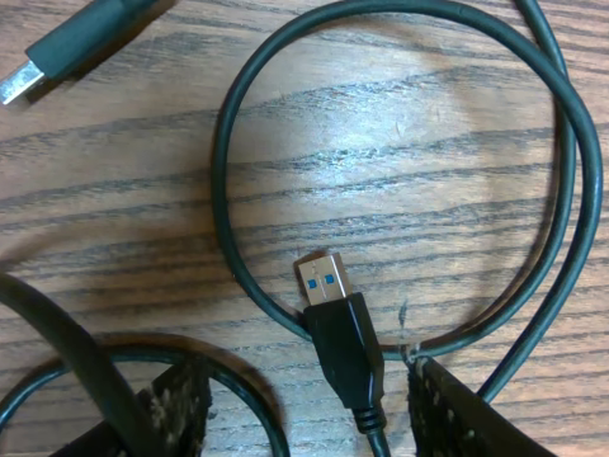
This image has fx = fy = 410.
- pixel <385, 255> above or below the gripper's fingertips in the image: above
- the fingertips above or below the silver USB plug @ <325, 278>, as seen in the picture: below
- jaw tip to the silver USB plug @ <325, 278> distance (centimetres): 3
